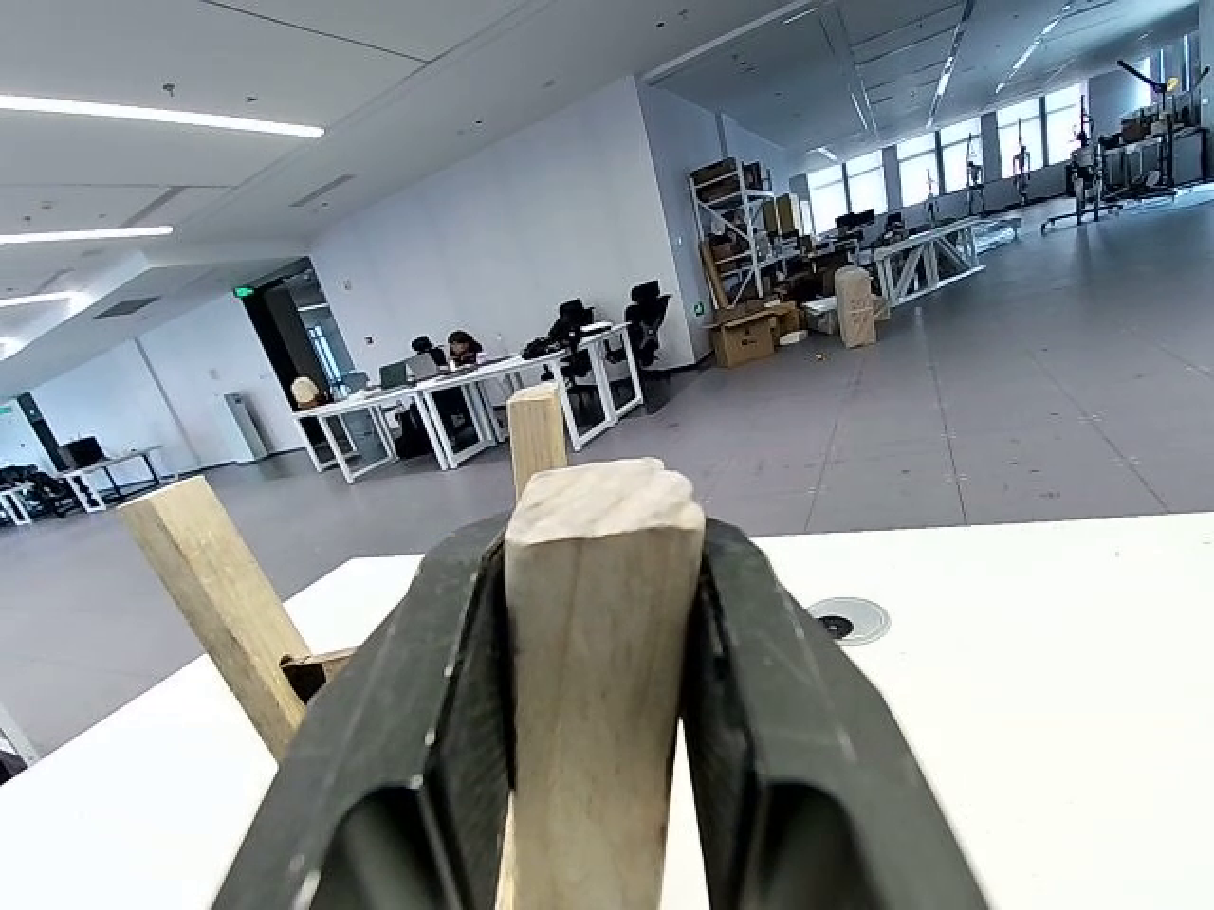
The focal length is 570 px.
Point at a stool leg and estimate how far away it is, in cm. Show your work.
Position in the image: (590, 624)
Edge pixels: (513, 684), (680, 684)
Apparent size = 680 − 513 = 167 px
Physical size ≈ 2.2 cm
Depth = focal length × physical size ÷ apparent size = 570 × 2.2 ÷ 167 = 7.5 cm
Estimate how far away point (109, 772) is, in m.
0.51
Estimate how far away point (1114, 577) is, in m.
0.37
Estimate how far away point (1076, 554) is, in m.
0.40
